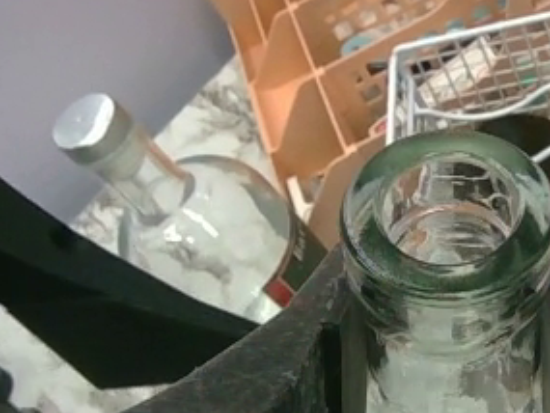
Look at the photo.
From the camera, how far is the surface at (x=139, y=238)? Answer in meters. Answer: 0.469 m
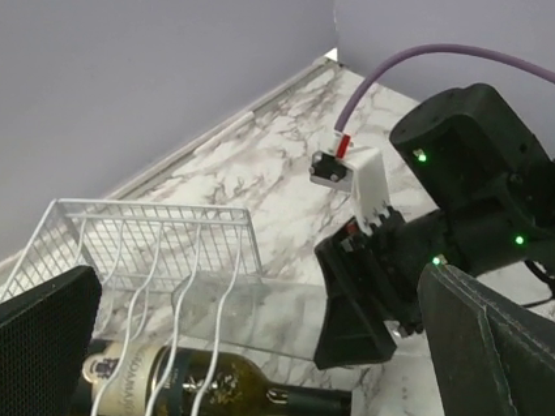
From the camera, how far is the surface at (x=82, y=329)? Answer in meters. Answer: 0.139 m
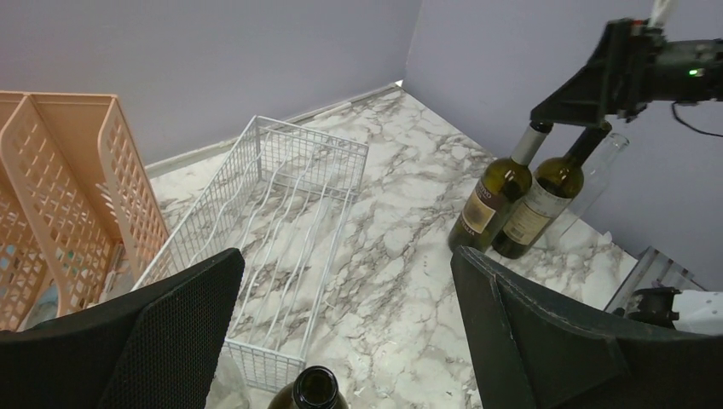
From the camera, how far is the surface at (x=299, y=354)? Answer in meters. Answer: 0.516 m
